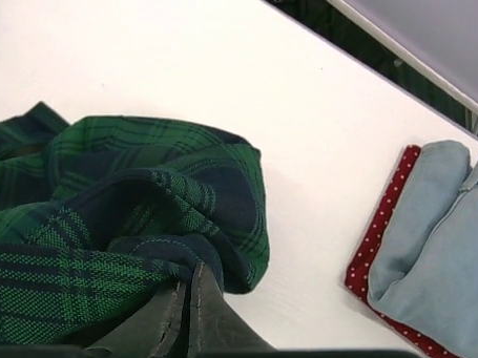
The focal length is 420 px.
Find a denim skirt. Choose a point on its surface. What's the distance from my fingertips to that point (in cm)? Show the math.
Where the fingertips would meet: pixel (192, 275), depth: about 14.9 cm
Denim skirt: pixel (462, 245), depth: about 37.6 cm
Forward = object depth - fingertip depth = 37.6 - 14.9 = 22.7 cm
Right of the fingertips: about 23.9 cm
Down from the fingertips: about 0.3 cm
Straight-line distance = sqrt(forward^2 + right^2 + down^2) = sqrt(22.7^2 + 23.9^2 + 0.3^2) = 33.0 cm
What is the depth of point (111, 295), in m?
0.14
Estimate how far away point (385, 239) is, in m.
0.41
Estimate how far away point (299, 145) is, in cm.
45.1
